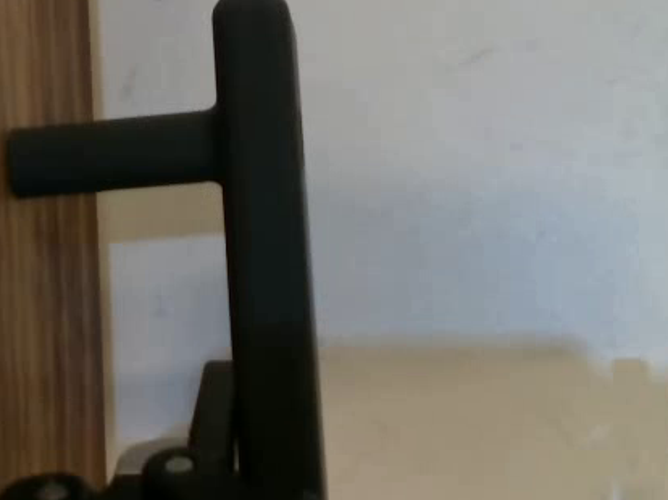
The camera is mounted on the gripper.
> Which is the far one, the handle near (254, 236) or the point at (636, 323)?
Looks like the point at (636, 323).
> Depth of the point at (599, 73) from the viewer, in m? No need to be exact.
Its depth is about 0.24 m.
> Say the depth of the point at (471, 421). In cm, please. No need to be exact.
Roughly 24 cm.
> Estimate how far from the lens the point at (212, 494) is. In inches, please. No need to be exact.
5 in from the camera.
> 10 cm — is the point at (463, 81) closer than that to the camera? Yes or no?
No
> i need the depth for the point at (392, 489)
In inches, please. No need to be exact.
Maybe 9 in.
